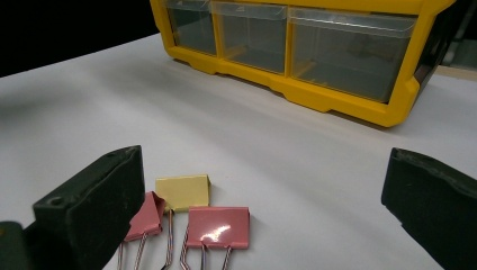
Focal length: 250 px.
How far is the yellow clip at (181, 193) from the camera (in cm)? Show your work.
Real span ≈ 3.8 cm
Opposite edges: (159, 195), (208, 191)
Span in pixels = √((208 - 159)² + (195 - 191)²) = 49 px
Depth = focal length · real span / span in pixels = 250 · 3.8 / 49 = 19.4 cm
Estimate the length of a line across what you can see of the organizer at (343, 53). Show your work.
Real span ≈ 33.6 cm
Opposite edges: (189, 63), (437, 63)
Span in pixels = 437 - 189 = 248 px
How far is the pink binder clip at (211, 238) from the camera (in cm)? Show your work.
Real span ≈ 4.2 cm
Opposite edges: (186, 238), (248, 238)
Span in pixels = 248 - 186 = 62 px
Depth = focal length · real span / span in pixels = 250 · 4.2 / 62 = 16.9 cm
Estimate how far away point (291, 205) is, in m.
0.185
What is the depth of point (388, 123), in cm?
23.4
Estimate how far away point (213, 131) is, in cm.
26.9
